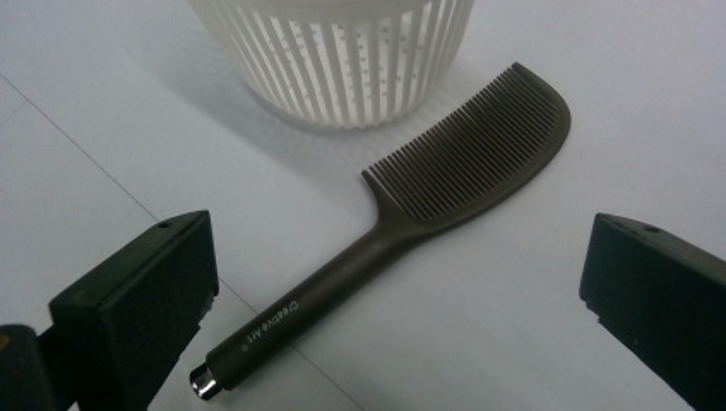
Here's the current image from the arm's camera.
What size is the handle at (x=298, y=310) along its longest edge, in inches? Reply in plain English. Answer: About 3.9 inches.
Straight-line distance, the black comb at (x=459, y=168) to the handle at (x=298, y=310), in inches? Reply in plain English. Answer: About 3.9 inches.
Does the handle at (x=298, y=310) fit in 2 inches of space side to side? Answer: Yep.
